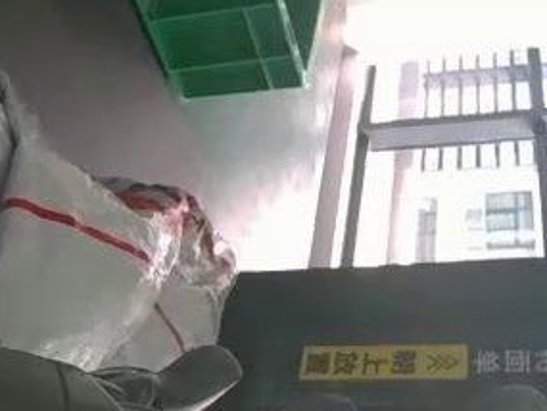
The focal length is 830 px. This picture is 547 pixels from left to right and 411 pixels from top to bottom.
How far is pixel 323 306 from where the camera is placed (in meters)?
0.477

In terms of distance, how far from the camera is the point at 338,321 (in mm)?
468

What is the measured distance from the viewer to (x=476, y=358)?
0.427m

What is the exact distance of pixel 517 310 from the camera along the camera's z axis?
43.9 cm

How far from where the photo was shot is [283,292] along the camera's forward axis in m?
0.491

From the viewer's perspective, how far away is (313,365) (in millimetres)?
452

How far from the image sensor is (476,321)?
1.446 feet

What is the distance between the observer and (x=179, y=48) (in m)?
0.638
